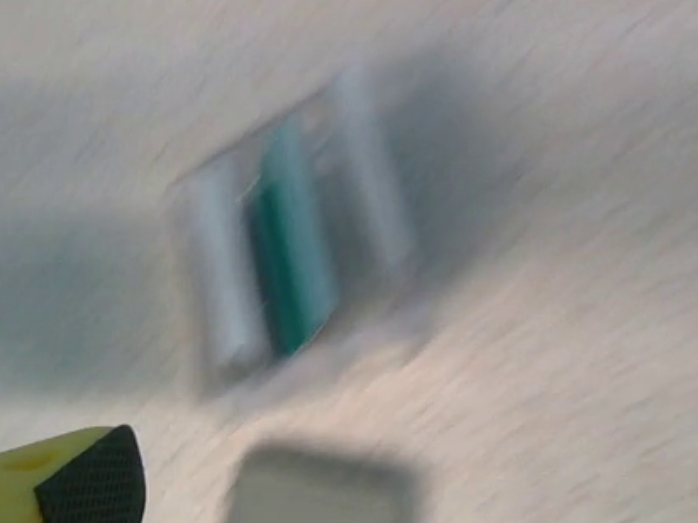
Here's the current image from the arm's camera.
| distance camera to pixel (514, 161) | 29.3 cm. |
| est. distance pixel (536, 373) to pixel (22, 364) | 26.7 cm. |
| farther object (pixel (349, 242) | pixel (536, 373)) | Pixel (349, 242). |
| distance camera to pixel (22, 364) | 36.9 cm. |
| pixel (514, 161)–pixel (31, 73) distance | 32.1 cm. |
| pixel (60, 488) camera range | 8.0 cm. |
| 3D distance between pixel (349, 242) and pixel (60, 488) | 23.8 cm. |
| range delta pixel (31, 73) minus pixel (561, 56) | 13.9 cm. |
